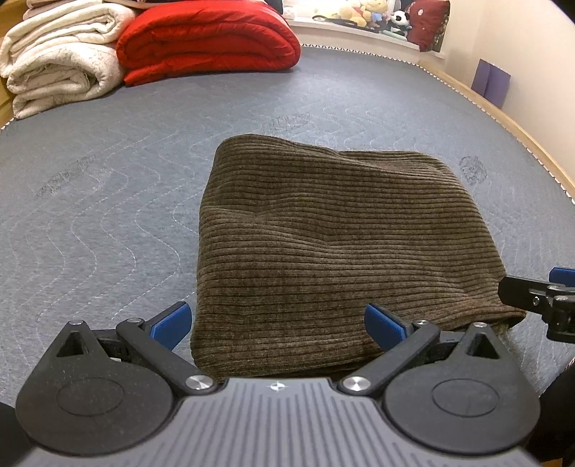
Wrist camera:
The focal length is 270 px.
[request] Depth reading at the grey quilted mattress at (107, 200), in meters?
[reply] 0.346 metres.
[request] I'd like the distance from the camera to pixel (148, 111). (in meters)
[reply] 0.535 metres.
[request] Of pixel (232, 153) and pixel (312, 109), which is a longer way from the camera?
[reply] Pixel (312, 109).
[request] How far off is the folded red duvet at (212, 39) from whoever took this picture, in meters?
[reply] 0.606 metres.
